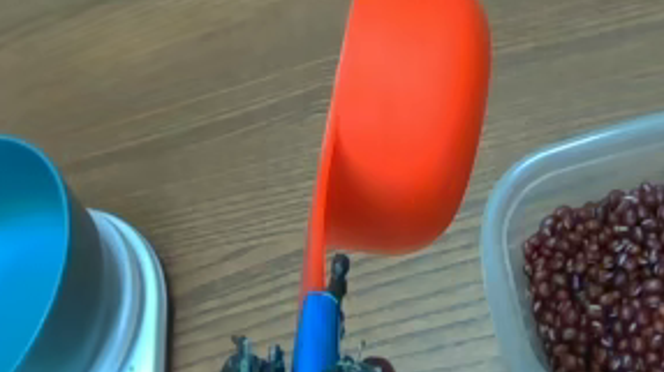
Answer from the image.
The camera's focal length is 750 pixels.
Q1. Tell me if point 537,366 is nearer to the camera than 610 mm.
A1. yes

Q2. How much distance separates the camera from point 445,276 (mm)? Number only.
A2. 384

Q3. Which is closer to the camera if you compare point 239,315 and point 537,160?
A3. point 537,160

Q4. How far into the scene is point 86,95, counting from the camera (mm)? Number only.
A4. 547

